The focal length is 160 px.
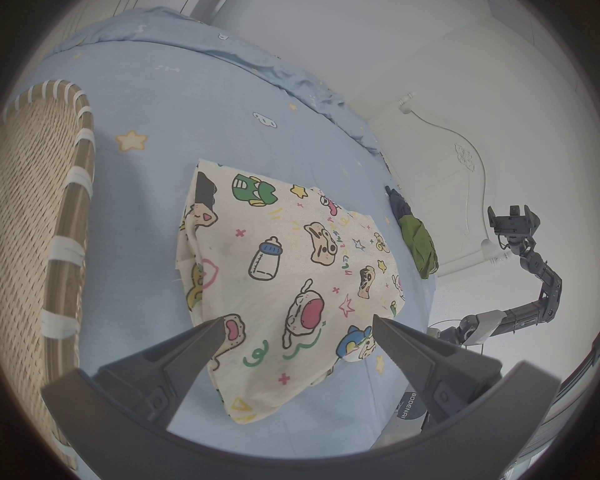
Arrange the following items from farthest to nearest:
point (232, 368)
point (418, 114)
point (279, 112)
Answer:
point (418, 114) → point (279, 112) → point (232, 368)

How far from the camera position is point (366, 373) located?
0.623ft

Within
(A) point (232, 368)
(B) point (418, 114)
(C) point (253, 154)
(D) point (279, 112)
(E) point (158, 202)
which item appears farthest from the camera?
(B) point (418, 114)

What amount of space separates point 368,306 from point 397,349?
116 mm

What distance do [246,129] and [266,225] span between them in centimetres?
18.6

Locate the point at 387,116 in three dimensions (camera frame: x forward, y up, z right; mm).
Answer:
(1087, 1072, 768)

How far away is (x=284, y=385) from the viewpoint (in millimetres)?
91

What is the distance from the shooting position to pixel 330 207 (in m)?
0.218

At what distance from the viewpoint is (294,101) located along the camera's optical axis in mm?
417

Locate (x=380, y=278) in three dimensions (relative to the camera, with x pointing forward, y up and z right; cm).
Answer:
(22.2, -5.7, 12.0)

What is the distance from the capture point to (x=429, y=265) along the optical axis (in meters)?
0.603

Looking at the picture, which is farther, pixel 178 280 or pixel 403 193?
pixel 403 193

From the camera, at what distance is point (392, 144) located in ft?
3.587

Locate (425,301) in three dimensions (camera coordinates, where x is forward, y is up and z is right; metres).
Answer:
(0.544, -0.255, 0.526)

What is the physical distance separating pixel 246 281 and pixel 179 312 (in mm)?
56

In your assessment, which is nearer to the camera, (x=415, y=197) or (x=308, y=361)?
(x=308, y=361)

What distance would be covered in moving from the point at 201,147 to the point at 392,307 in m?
0.316

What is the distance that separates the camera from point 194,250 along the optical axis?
0.103m

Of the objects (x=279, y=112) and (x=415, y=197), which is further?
(x=415, y=197)

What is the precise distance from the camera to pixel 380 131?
3.795 feet

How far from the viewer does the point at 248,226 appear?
0.435 feet

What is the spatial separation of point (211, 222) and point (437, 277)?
1.322 metres

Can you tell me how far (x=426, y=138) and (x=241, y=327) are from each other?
1507mm
